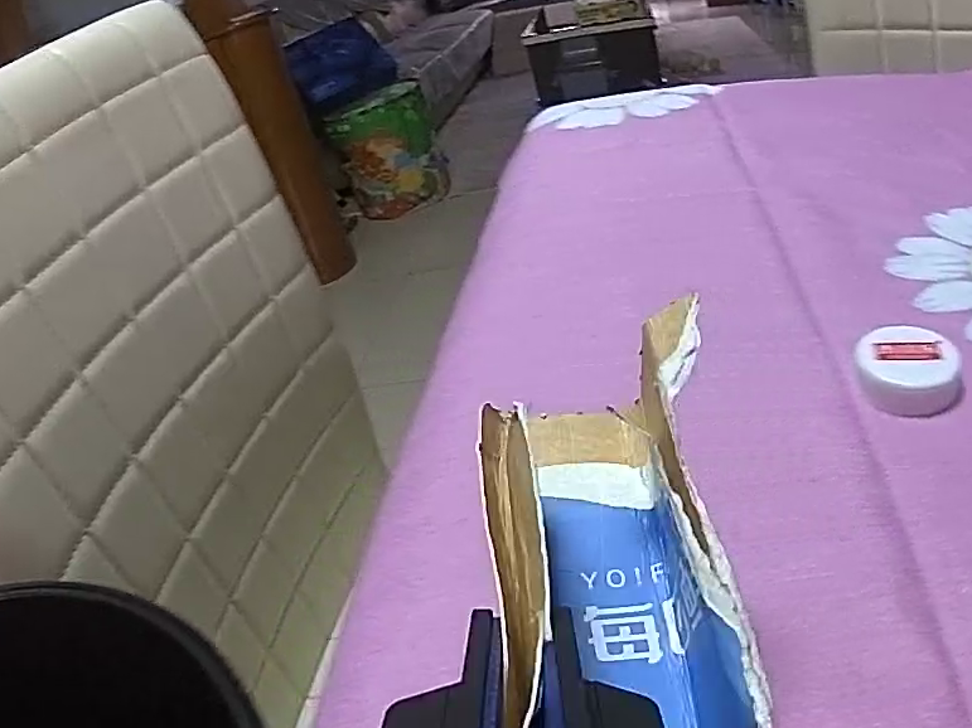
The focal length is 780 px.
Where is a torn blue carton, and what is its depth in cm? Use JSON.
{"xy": [598, 520], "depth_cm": 13.5}
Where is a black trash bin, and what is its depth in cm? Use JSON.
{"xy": [10, 724], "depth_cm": 25.8}
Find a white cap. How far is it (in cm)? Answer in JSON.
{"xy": [907, 367], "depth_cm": 24.0}
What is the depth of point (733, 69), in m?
3.39
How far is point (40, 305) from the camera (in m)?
0.37
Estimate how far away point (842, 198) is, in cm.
37.7
